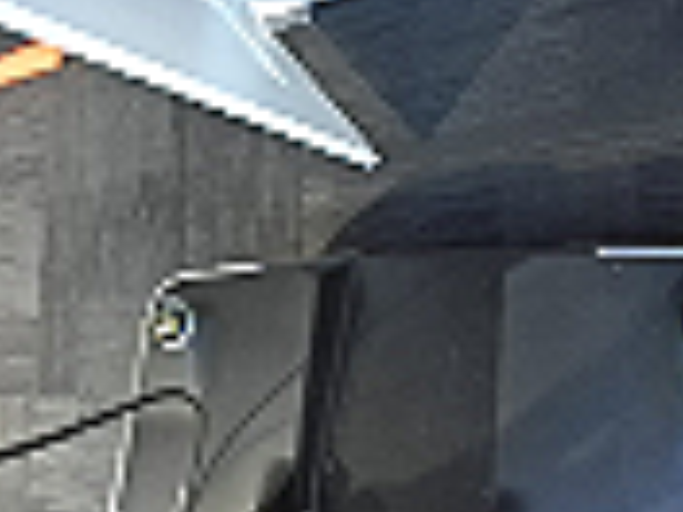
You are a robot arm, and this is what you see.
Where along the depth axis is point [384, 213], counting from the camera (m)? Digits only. 0.94
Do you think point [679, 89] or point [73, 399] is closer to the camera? point [679, 89]
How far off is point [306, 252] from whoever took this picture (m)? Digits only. 1.00
